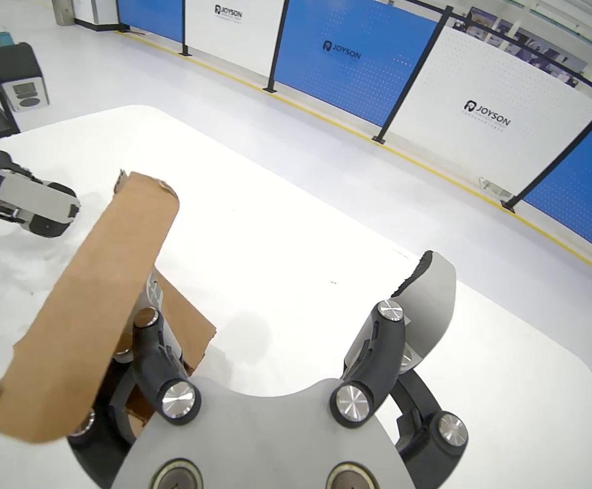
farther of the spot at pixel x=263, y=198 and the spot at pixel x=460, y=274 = the spot at pixel x=460, y=274
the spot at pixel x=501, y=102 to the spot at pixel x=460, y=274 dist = 1.5 m
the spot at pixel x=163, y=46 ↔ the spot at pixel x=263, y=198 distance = 4.1 m
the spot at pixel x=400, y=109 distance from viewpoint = 2.2 m
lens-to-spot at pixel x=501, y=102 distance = 1.9 m
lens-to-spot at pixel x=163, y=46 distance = 3.0 m
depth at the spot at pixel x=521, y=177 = 2.1 m
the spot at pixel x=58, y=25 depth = 2.8 m
